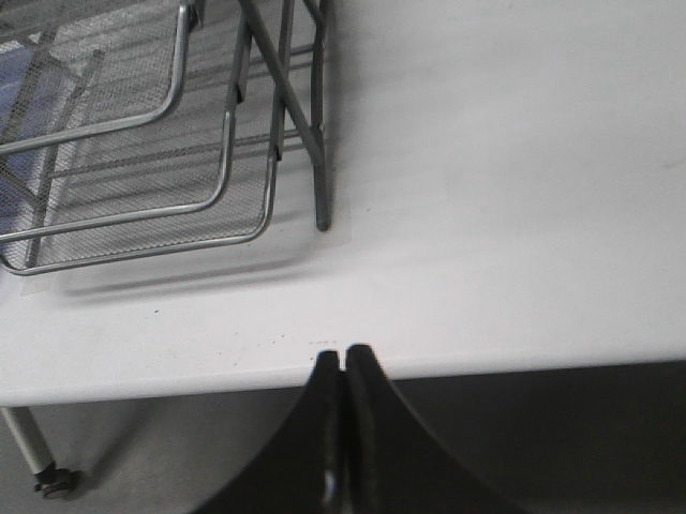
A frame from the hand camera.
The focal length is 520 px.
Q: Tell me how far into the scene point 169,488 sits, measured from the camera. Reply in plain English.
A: The estimated depth of point 169,488 from the camera is 42.9in.
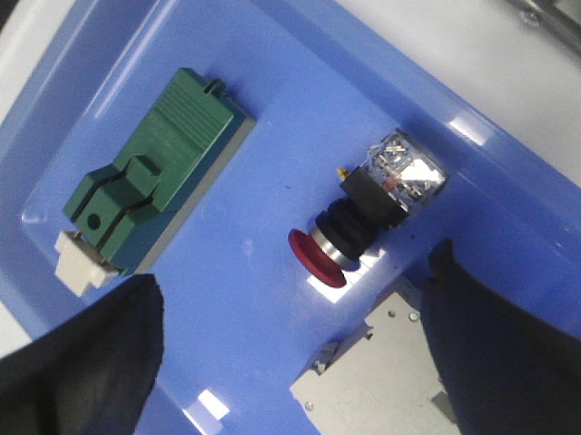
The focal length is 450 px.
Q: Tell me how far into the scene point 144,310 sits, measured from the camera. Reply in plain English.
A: The estimated depth of point 144,310 from the camera is 4.1in.
